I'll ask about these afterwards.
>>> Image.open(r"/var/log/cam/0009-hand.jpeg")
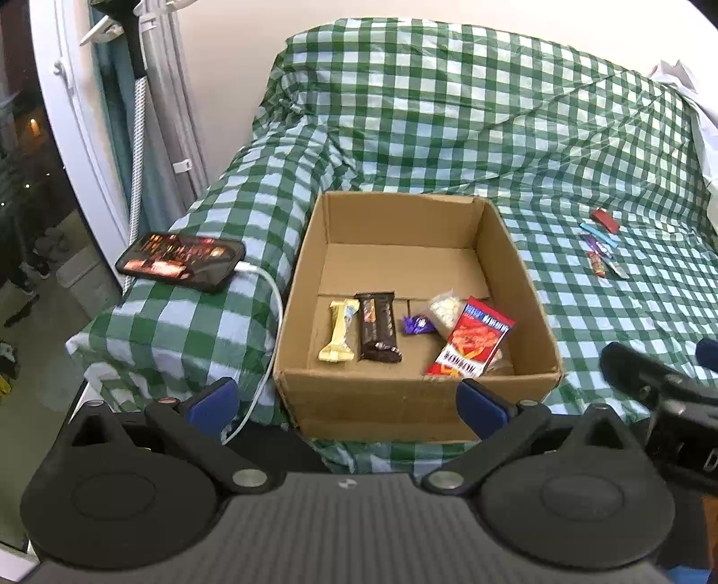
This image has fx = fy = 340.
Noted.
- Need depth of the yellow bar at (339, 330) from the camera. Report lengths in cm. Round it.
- about 40 cm
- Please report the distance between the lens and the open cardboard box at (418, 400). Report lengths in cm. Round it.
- about 29 cm
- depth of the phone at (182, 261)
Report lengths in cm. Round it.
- about 33 cm
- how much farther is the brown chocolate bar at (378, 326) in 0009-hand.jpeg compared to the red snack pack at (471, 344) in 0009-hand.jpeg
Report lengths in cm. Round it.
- about 6 cm
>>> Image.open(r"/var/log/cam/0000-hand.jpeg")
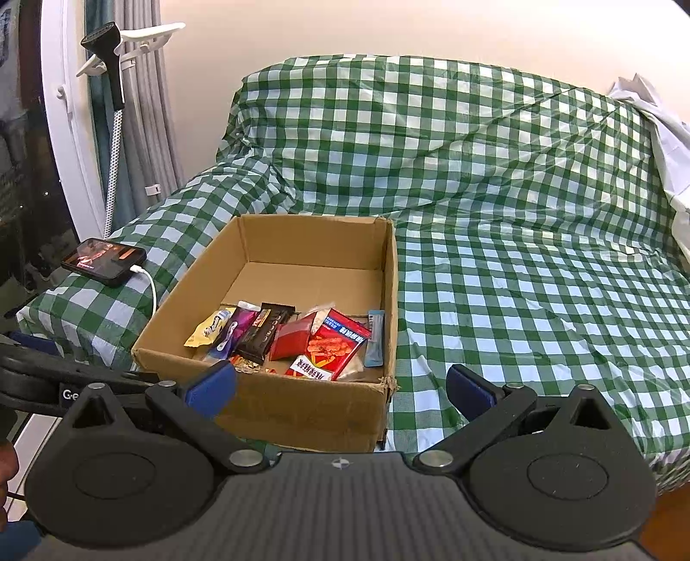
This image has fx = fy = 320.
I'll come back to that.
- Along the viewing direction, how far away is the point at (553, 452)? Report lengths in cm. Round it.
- about 5 cm
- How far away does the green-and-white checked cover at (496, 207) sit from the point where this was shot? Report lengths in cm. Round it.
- about 73 cm
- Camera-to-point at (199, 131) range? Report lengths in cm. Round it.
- about 96 cm
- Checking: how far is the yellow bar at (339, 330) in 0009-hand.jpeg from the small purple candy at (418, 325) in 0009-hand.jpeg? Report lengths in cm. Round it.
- about 10 cm
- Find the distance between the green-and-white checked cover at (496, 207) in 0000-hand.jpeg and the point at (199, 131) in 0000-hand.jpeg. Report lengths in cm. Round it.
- about 98 cm
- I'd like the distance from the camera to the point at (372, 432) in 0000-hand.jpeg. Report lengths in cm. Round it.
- about 30 cm
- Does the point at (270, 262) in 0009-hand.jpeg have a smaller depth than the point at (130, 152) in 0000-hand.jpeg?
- yep
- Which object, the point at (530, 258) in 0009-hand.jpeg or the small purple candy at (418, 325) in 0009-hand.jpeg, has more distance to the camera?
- the point at (530, 258) in 0009-hand.jpeg
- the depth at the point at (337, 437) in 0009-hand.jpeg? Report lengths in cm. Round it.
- about 36 cm
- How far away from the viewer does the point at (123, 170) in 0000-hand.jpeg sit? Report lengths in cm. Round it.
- about 75 cm
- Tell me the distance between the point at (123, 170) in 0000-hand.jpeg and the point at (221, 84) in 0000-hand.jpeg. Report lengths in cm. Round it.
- about 42 cm
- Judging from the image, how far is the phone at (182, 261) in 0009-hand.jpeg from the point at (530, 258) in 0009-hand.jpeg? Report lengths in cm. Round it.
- about 60 cm
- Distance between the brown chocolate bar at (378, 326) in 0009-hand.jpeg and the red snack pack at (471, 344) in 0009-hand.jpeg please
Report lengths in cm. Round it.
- about 12 cm
